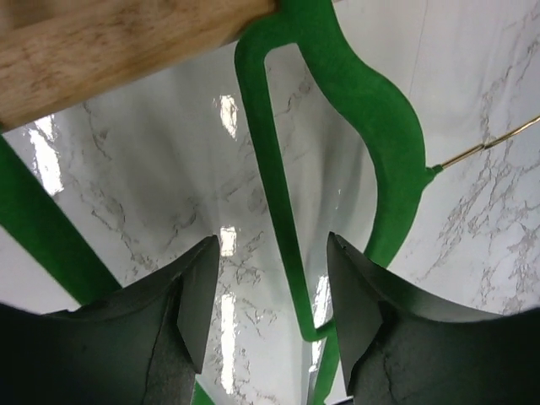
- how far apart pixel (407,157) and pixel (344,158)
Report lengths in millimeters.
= 47
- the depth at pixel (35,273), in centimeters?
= 13
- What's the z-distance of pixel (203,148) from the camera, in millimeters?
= 139
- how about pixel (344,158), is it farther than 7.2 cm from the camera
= yes
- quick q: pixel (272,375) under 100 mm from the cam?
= no
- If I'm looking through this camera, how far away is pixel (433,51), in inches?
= 6
